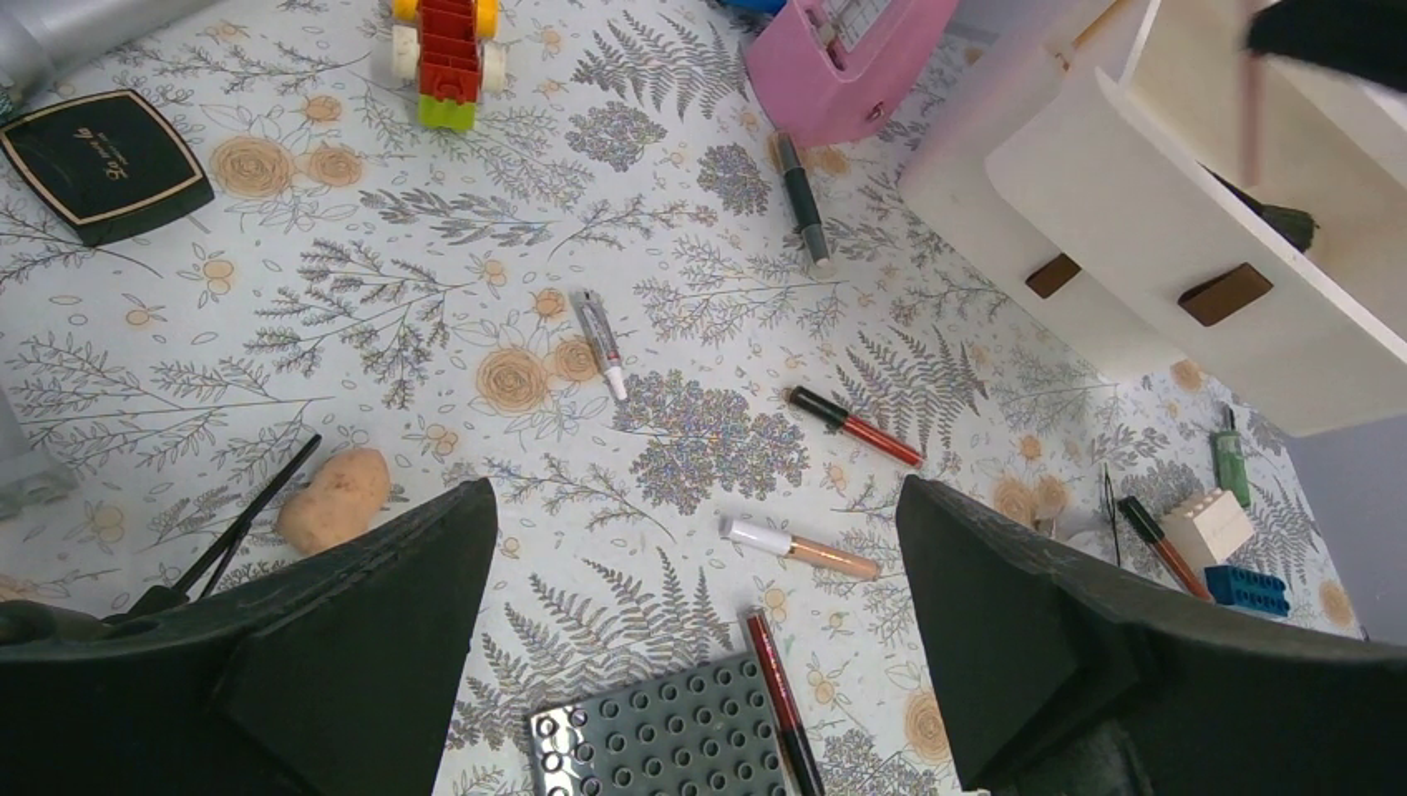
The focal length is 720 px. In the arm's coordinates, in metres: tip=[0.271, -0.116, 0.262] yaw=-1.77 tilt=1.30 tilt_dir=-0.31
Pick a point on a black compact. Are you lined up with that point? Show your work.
Black compact: pixel (100, 156)
Where the gripper would land if lowered straight down: (510, 621)
Error right in the picture ~ -0.223 m
Error up in the picture ~ 0.203 m
Picture right, in the arm's axes = (cos(yaw), sin(yaw)) = (cos(-1.77), sin(-1.77)) = (-0.198, -0.980)
Picture up, in the arm's axes = (-sin(yaw), cos(yaw)) = (0.980, -0.198)
Move = error right * picture right + error up * picture up = -0.223 * (-0.198, -0.980) + 0.203 * (0.980, -0.198) = (0.243, 0.178) m
Goal = tip + move = (0.271, -0.116) + (0.243, 0.178) = (0.514, 0.062) m
Length of the move = sqrt(0.243**2 + 0.178**2) = 0.301 m
Lined up (within 0.02 m)? 0.301 >= 0.02, so no
